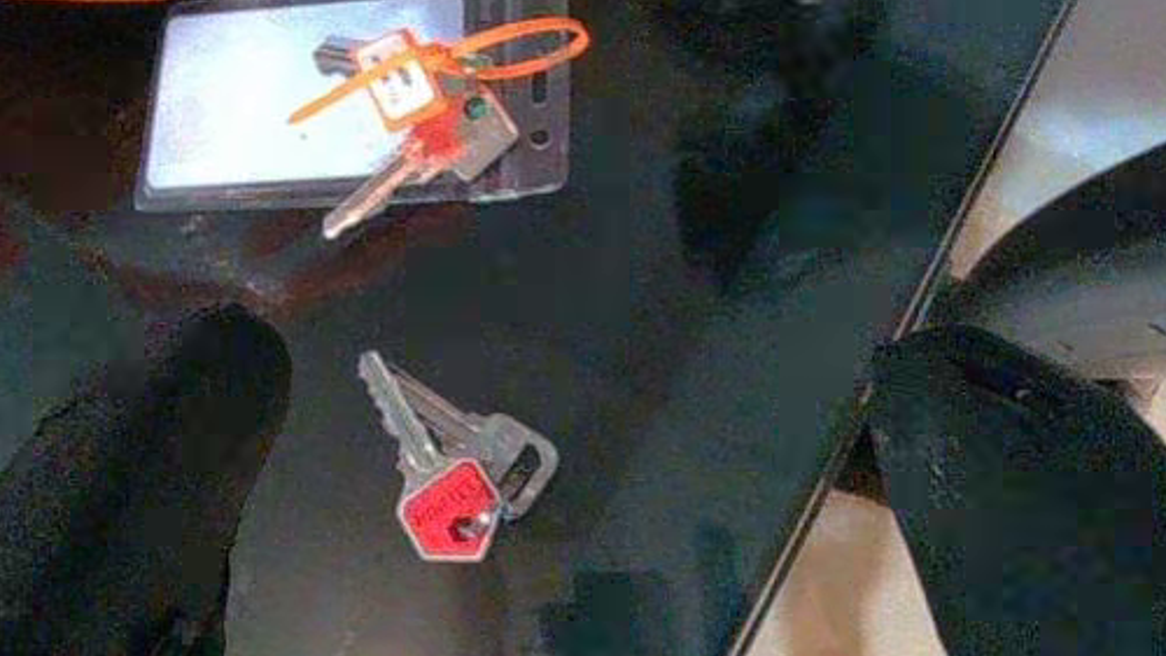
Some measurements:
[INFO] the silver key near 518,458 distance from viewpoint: 8 inches
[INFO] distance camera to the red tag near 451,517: 8 inches
